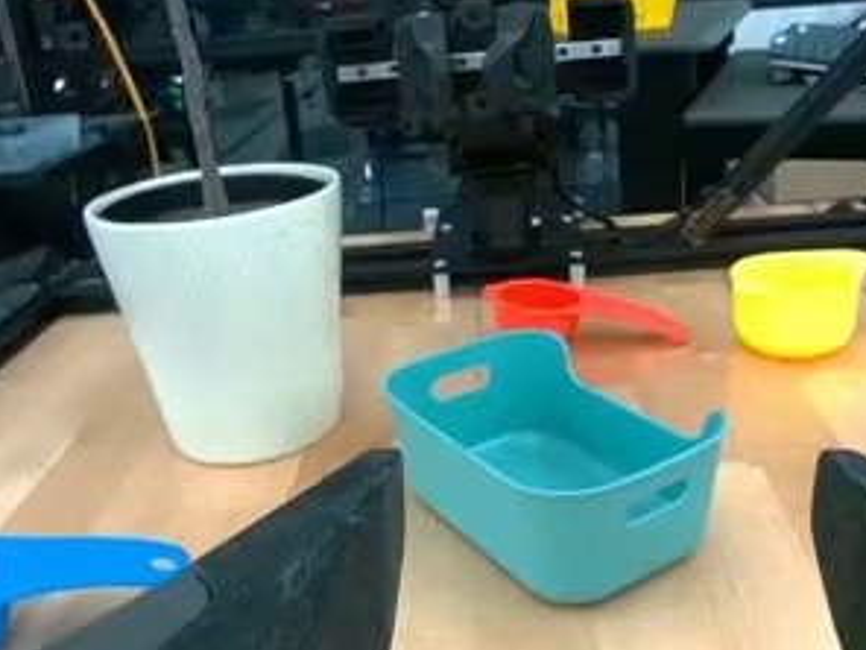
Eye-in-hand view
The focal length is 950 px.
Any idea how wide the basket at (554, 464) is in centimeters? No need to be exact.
17 cm
